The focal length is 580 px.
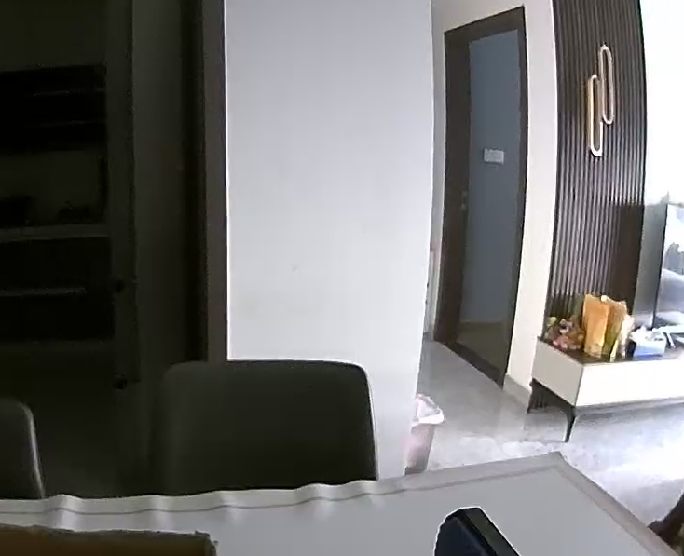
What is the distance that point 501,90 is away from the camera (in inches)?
132.56

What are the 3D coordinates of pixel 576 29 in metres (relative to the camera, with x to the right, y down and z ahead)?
(1.263, -1.274, 2.594)

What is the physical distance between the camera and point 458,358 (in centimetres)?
368.5

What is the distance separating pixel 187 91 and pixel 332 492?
1264 mm

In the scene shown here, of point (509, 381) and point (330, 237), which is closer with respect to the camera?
point (330, 237)

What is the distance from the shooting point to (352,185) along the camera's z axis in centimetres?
159.2

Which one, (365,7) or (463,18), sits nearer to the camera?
(365,7)

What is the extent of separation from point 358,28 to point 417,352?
3.186 feet

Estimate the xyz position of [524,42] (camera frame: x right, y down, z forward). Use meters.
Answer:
(1.040, -1.270, 2.835)

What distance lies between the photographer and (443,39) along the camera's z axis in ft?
11.952

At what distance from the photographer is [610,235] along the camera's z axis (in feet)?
9.405

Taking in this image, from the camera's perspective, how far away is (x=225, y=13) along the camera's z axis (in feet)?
4.545

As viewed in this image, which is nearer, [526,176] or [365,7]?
[365,7]

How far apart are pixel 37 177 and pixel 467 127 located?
2.745 metres

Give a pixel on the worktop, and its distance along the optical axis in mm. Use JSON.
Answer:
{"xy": [283, 530], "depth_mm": 678}

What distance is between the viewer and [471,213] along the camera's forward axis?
390.2cm

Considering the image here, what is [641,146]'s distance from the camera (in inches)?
111.37

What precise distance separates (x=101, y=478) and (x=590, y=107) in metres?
2.774
